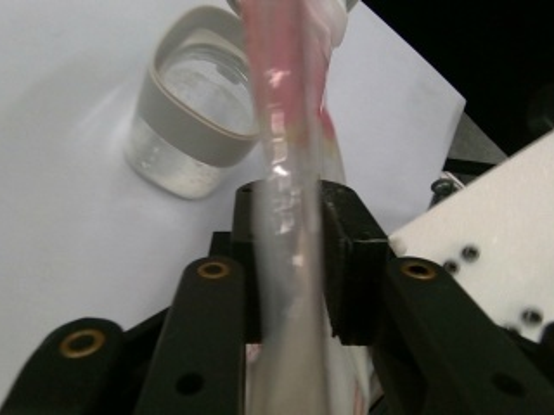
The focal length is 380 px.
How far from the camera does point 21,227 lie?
221mm

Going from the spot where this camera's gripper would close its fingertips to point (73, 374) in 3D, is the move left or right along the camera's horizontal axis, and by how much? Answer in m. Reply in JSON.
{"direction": "left", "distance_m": 0.031}

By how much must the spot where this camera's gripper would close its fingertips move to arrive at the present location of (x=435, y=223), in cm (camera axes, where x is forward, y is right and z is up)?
(0.3, 4.4, -0.3)

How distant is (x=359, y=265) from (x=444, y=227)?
49 millimetres

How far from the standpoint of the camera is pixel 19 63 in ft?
0.817

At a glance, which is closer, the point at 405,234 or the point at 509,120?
the point at 405,234

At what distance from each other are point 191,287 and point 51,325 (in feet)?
0.644

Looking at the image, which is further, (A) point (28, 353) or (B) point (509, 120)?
(B) point (509, 120)

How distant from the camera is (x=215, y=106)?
277 millimetres

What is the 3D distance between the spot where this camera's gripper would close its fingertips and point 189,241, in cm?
17.2

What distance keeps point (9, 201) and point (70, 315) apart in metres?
0.080

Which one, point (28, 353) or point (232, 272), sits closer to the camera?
point (232, 272)

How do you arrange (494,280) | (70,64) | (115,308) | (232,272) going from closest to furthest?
(232,272), (494,280), (115,308), (70,64)

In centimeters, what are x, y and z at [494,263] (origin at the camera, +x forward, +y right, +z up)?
(11.0, 6.1, -1.6)

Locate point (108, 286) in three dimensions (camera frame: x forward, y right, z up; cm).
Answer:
(23.5, -10.9, -5.1)

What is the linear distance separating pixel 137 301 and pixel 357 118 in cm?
27.2

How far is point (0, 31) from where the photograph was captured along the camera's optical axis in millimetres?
249

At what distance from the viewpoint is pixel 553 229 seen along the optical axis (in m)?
0.108

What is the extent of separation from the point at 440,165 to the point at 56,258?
38.4 centimetres

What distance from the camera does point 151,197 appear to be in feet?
0.868

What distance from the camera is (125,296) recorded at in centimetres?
23.8

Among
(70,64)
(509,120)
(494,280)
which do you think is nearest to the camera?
(494,280)

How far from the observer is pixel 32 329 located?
0.208m

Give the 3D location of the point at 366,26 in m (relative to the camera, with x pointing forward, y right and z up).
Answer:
(0.435, 0.101, 0.207)

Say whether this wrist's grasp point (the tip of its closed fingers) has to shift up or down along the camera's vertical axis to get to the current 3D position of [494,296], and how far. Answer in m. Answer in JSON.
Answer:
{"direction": "down", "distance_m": 0.023}

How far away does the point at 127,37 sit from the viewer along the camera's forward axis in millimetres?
294

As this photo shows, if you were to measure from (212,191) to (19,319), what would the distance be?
14.4 centimetres
